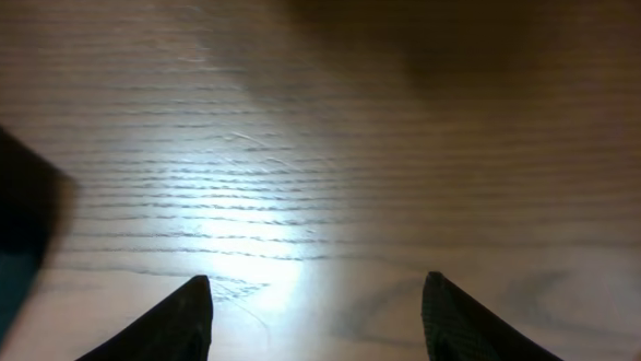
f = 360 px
The range from the camera to the spot at (606, 205) is eighteen centimetres.
The range from the camera to the spot at (615, 175) is seventeen centimetres.
The range from the camera to the spot at (244, 134) is fifteen centimetres.
The range from the camera to the spot at (631, 124) is sixteen centimetres.
The range from the camera to the spot at (63, 39) is thirteen centimetres.
